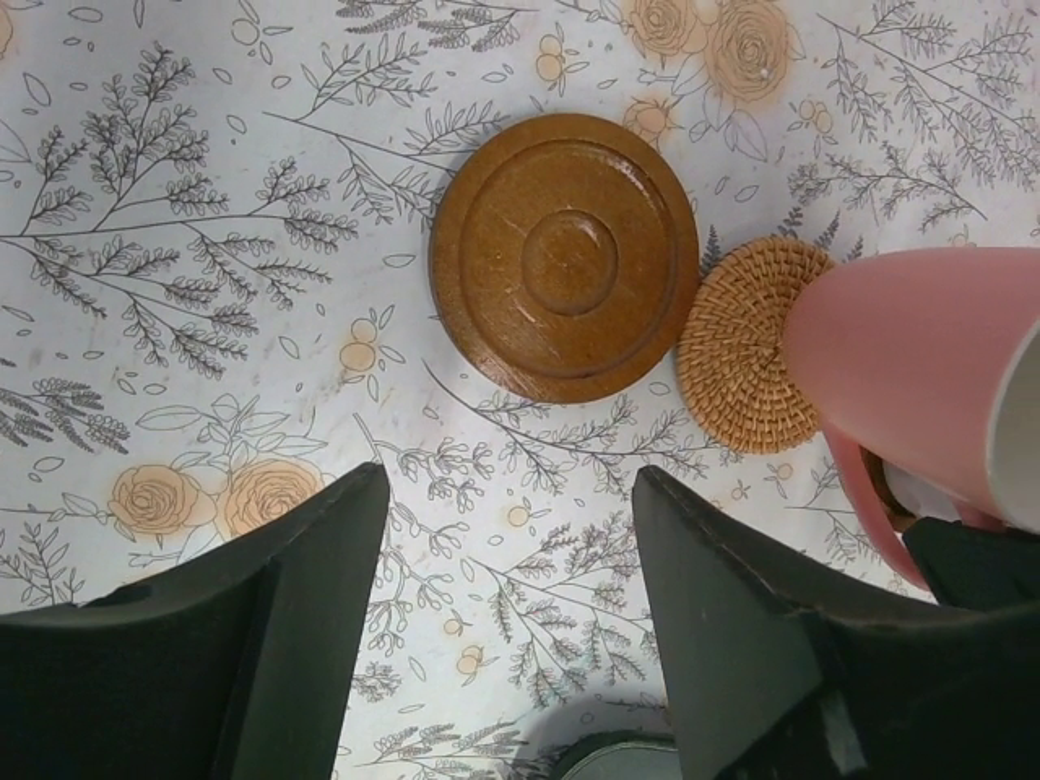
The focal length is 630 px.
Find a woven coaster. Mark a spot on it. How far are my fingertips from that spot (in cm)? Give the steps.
Where the fingertips would meet: at (507, 477), depth ≈ 14.9 cm
Woven coaster: at (741, 397), depth ≈ 28.1 cm
Forward = object depth - fingertip depth = 28.1 - 14.9 = 13.2 cm
Right of the fingertips ≈ 10.1 cm
Down from the fingertips ≈ -1.9 cm
Total distance = √(forward² + right² + down²) = √(13.2² + 10.1² + (-1.9)²) = 16.7 cm
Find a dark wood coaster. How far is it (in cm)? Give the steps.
Position in the image: (564, 247)
Opposite edges: (564, 114), (564, 402)
Span in the image = 402 - 114 = 288 px
Physical span ≈ 10.7 cm
Depth = focal length × physical span / span in the image = 630 × 10.7 / 288 = 23.4 cm
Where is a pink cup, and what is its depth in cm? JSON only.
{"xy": [912, 348], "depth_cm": 18.9}
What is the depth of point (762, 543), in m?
0.097
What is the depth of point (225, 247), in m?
0.215
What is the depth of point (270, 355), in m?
0.226
